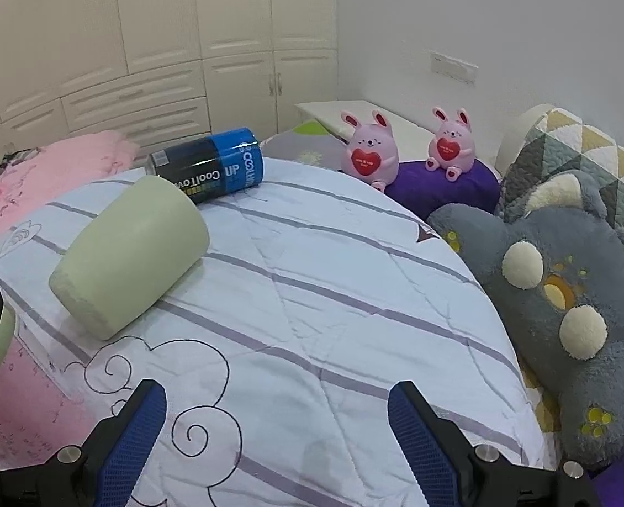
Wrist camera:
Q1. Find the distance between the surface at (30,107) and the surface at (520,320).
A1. 2.15m

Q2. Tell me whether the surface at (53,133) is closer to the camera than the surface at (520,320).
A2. No

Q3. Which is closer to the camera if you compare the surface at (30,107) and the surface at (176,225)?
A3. The surface at (176,225)

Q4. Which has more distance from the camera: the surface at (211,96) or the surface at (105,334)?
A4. The surface at (211,96)

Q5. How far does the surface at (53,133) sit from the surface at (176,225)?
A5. 1.82m

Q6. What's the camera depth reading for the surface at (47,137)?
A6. 1.34m

